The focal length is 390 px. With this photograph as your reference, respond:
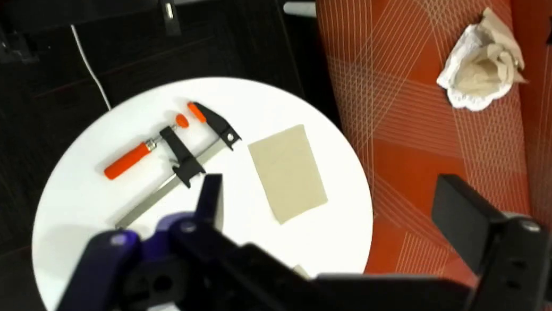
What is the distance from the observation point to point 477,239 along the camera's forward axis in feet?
0.439

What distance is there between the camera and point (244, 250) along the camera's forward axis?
0.097 m

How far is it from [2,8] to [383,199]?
36.90 inches

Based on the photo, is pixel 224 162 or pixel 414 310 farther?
pixel 224 162

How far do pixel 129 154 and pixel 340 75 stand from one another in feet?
2.109

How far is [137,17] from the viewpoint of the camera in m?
1.203

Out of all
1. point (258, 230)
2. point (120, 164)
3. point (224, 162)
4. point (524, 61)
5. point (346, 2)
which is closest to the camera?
point (120, 164)

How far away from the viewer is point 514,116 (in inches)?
44.08

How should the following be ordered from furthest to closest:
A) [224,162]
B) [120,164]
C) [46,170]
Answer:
1. [46,170]
2. [224,162]
3. [120,164]

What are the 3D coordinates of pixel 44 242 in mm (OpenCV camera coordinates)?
(-370, 139, 608)

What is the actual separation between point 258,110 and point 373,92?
463 millimetres

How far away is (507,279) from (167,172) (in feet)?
1.952

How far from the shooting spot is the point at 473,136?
1.098 metres

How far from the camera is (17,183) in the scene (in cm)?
121.6

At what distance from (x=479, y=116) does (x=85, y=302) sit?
1.171 metres

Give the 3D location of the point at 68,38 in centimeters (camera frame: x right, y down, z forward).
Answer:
(-63.9, -36.1, 116.1)

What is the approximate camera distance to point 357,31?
0.973 meters

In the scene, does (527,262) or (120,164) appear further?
(120,164)

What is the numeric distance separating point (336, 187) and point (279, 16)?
2.678 ft

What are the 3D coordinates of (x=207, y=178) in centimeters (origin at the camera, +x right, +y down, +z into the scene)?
(-2.7, 0.9, 15.0)

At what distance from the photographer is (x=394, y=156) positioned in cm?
105.4

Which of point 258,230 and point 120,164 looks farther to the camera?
point 258,230

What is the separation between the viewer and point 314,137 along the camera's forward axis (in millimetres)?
696
